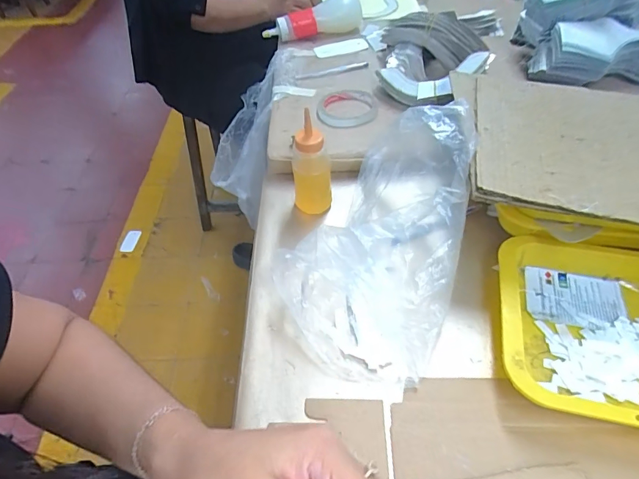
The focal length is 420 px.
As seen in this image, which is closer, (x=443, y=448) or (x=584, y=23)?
(x=443, y=448)

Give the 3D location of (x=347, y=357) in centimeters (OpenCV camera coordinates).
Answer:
(2.9, 12.0, 43.1)

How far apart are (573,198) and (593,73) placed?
14.43 inches

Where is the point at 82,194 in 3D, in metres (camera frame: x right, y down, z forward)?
(-0.933, -0.177, 1.667)

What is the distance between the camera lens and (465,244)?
0.533m

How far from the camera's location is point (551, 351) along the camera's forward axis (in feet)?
1.389

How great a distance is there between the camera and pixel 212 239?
1.499 m

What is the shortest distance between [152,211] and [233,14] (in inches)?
32.99

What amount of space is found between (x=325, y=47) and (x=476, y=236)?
50.1cm

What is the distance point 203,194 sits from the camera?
4.697 feet

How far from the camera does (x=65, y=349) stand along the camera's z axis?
313 millimetres

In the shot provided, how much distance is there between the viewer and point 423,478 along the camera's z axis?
0.355 m

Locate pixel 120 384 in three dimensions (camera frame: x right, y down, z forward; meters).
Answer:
(-0.132, 0.097, 0.281)

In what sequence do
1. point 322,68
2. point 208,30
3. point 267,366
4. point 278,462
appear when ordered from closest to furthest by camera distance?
point 278,462 → point 267,366 → point 322,68 → point 208,30

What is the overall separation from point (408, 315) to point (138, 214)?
1.374 m

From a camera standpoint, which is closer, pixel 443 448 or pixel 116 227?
pixel 443 448

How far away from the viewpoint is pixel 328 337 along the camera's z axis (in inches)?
17.53

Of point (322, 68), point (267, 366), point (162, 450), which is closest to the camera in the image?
point (162, 450)

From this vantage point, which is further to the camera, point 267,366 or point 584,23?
point 584,23

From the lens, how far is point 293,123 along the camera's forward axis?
663mm

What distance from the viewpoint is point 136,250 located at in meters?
1.481

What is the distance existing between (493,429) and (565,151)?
0.302 metres

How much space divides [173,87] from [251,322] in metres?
0.922
